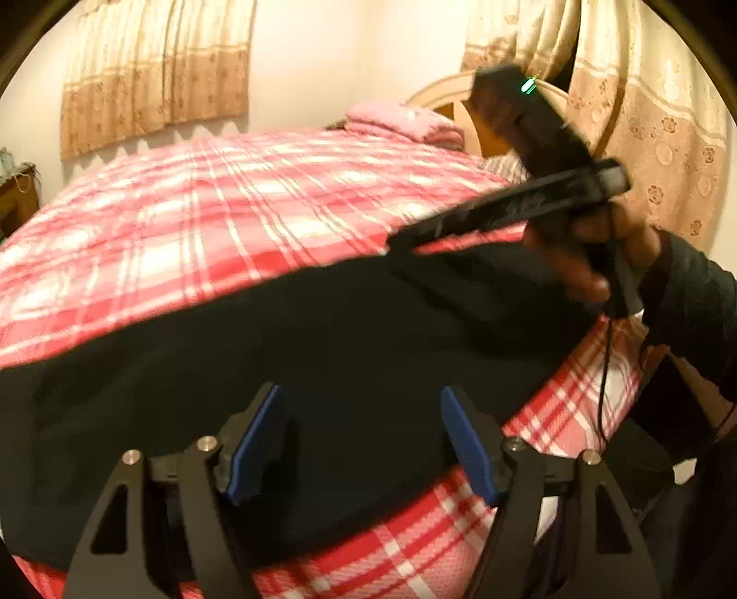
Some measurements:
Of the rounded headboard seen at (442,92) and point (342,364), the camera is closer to point (342,364).
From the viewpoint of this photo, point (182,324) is 15.5 centimeters away.
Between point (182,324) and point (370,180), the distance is 43.5 centimeters.
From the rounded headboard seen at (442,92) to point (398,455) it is 187.5 centimeters.
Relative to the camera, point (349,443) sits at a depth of 12.5 centimeters.
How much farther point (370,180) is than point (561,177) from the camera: 36.5 centimeters.
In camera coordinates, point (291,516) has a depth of 9.4 centimeters.
